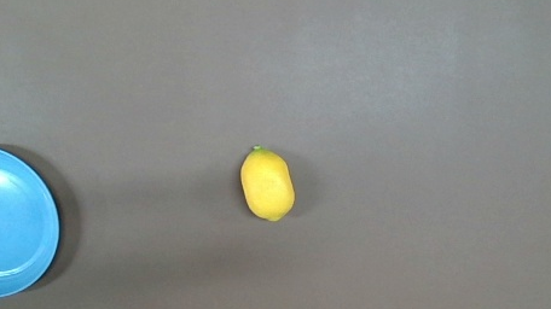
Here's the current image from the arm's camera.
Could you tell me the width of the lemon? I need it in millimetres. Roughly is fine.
about 57 millimeters
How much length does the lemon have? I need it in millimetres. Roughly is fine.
about 93 millimeters
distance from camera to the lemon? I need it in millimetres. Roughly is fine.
about 556 millimeters
